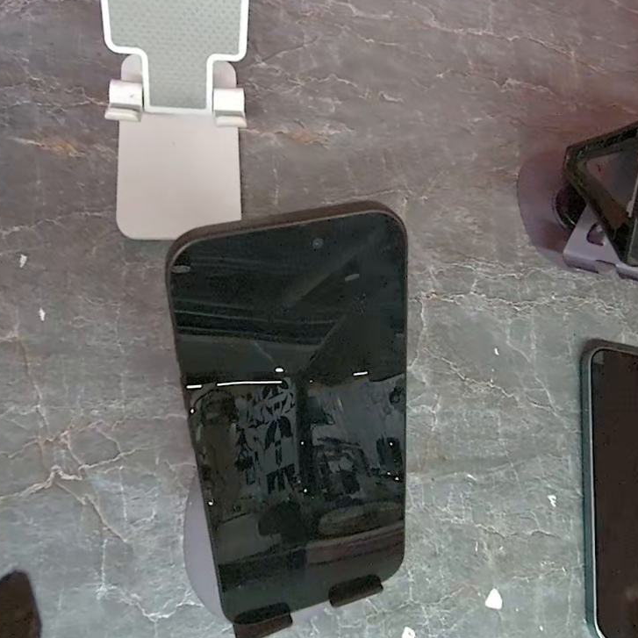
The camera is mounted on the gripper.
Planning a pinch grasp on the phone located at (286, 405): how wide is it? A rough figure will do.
72 millimeters.
